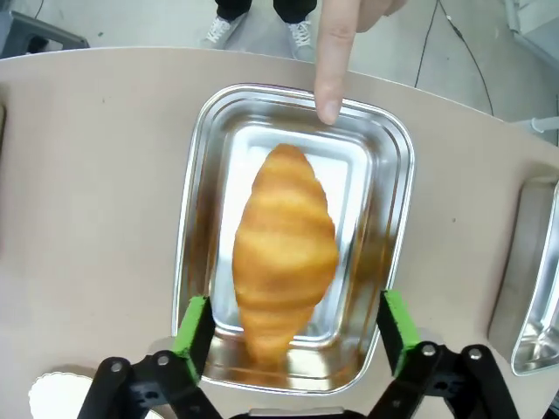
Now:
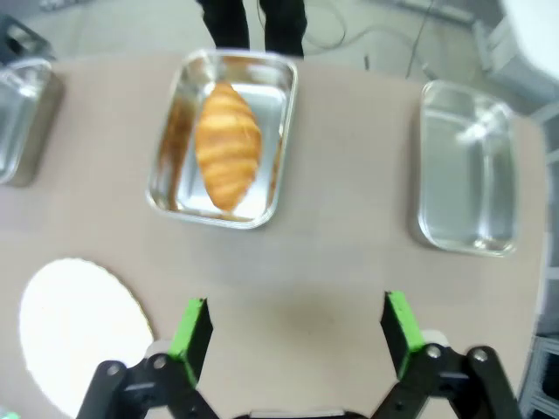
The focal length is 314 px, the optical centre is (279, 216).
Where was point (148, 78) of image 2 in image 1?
[131, 102]
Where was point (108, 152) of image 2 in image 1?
[87, 230]
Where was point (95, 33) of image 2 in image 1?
out of view
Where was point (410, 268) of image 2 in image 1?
hidden
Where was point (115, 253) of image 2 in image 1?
hidden
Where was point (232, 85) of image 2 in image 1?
[284, 129]
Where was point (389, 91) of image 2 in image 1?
[502, 149]
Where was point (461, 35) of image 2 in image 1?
out of view
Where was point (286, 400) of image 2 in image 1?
out of view
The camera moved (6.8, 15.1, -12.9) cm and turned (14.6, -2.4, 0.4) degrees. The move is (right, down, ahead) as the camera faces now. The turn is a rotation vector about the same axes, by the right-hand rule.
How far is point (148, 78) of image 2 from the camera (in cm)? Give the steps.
In image 1: (131, 102)
Lens distortion: too large to triangulate
Depth by eye ~ 36.1 cm
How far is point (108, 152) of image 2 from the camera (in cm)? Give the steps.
In image 1: (87, 230)
Lens distortion: too large to triangulate
Depth by eye ~ 35.1 cm
